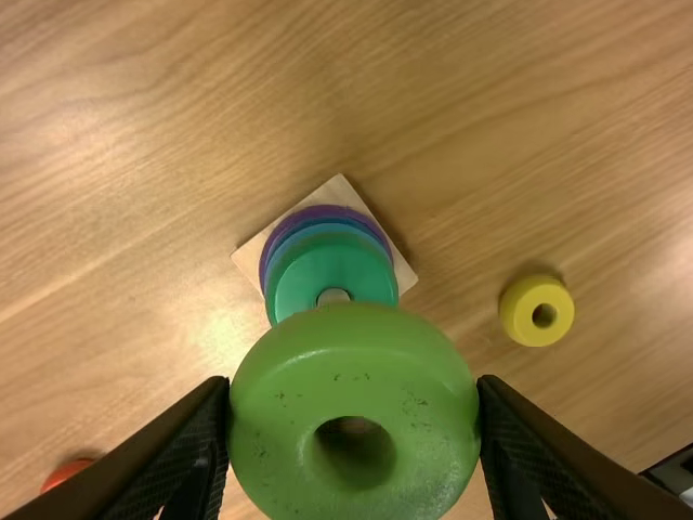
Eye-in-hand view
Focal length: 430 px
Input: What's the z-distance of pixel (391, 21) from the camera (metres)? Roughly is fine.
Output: around 0.26 m
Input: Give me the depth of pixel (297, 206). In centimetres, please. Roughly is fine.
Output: around 25 cm
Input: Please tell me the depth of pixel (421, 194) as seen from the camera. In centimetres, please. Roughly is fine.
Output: around 28 cm
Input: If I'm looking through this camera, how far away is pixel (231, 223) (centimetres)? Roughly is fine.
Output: around 27 cm
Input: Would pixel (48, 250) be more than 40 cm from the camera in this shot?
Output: nope
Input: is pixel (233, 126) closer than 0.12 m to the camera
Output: nope
